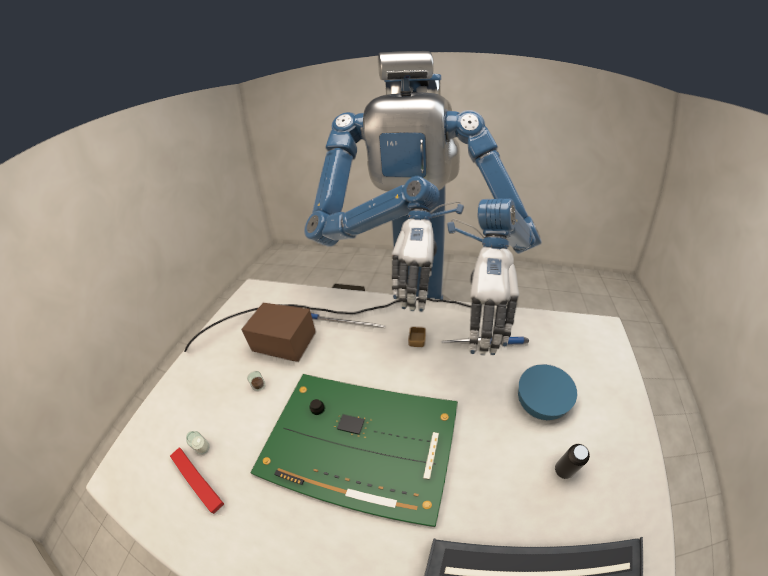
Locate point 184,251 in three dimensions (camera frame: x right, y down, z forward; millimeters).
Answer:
(-1604, -294, 2171)

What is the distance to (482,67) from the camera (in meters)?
1.870

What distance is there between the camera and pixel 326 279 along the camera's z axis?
2730mm

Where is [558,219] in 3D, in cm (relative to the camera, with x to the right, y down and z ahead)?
(152.0, -59.7, 241.0)

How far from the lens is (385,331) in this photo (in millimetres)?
1091

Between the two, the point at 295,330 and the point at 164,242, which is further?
the point at 164,242

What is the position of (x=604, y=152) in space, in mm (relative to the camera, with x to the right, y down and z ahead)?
(1780, -1094, 1942)

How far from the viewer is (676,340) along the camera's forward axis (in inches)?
64.81

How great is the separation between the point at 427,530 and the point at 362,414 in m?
0.361

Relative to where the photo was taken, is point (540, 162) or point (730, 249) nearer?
point (730, 249)

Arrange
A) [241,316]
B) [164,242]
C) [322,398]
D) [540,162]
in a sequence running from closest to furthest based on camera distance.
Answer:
1. [322,398]
2. [241,316]
3. [164,242]
4. [540,162]

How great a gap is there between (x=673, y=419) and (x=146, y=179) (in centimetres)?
384.8

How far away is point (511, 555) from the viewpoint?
456mm

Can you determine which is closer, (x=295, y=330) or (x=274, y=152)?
(x=295, y=330)

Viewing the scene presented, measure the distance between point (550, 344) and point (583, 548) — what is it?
0.675 metres

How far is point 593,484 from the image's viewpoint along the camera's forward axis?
0.560 m

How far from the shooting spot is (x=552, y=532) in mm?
492

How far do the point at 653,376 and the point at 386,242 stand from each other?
8.440 feet

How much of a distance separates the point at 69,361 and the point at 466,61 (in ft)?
11.145

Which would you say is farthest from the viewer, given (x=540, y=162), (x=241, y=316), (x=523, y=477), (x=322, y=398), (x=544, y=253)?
(x=544, y=253)

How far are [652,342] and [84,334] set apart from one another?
3949mm

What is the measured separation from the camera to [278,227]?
325.8 centimetres

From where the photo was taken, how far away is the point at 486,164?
1061 millimetres
